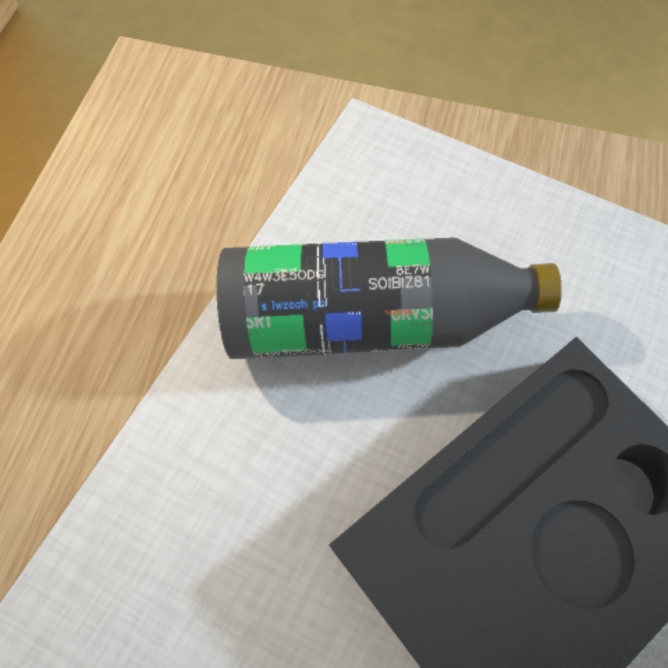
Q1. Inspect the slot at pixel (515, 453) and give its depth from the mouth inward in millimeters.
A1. 4

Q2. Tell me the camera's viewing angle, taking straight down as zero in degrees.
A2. 24

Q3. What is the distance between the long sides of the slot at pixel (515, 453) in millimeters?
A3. 34

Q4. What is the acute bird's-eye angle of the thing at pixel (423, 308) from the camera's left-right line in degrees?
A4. 2

